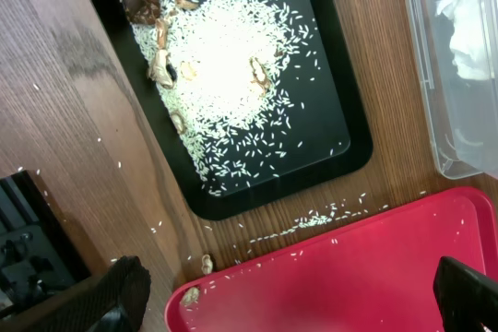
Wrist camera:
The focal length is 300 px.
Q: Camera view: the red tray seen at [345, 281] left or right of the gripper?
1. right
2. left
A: 1
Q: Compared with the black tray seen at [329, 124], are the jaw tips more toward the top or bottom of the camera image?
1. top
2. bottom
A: 2
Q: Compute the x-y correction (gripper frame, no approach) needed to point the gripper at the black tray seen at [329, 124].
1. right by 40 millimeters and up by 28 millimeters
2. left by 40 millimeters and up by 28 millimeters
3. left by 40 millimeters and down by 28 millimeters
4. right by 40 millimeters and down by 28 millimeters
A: 4
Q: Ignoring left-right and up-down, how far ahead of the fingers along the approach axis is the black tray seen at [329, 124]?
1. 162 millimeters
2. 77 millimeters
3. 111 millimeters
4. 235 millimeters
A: 4
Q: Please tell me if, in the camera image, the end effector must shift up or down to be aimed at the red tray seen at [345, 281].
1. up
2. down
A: 2
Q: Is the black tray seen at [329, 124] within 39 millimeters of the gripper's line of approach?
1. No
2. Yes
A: 1
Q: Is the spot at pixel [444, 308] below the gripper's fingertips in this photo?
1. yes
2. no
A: 1
